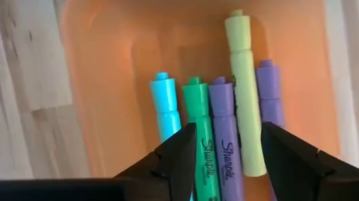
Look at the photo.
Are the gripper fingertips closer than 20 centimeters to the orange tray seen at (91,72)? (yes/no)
Yes
